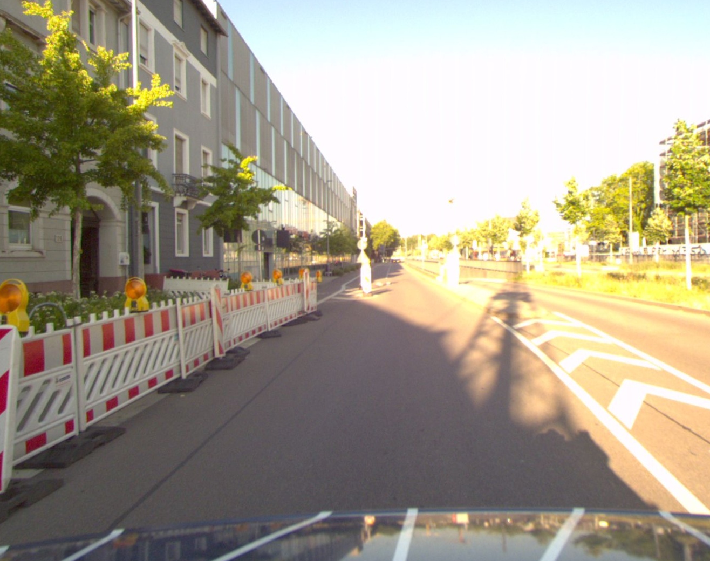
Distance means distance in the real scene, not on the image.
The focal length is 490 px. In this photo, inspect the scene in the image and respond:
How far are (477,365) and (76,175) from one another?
8968 millimetres

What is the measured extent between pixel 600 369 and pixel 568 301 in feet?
35.6

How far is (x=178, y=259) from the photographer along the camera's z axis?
24753 millimetres

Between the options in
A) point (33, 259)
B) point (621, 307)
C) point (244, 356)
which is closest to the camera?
point (244, 356)

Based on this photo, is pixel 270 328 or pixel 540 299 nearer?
pixel 270 328

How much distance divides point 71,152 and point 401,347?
7.16 m

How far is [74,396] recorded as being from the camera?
15.0ft

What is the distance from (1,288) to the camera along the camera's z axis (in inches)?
558

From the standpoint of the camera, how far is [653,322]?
1067 centimetres

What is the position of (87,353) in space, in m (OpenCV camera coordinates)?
(-2.36, 0.65, 4.81)

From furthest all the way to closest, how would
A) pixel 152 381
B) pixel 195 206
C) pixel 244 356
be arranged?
pixel 195 206
pixel 244 356
pixel 152 381

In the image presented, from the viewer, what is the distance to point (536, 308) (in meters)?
14.9

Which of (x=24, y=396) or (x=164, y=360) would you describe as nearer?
(x=24, y=396)

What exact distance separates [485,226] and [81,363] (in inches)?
2122

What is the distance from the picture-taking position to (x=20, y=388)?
3878 millimetres

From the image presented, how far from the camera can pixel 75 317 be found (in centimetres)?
1070

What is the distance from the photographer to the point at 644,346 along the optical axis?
8.13m

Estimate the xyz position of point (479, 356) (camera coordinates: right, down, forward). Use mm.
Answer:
(2154, 1268, 8124)

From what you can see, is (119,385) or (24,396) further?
(119,385)

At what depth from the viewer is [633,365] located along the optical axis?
680 centimetres

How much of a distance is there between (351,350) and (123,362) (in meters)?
4.61

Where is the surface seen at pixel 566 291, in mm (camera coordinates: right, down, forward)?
(9572, 488, 20938)

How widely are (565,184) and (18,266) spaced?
2409 centimetres
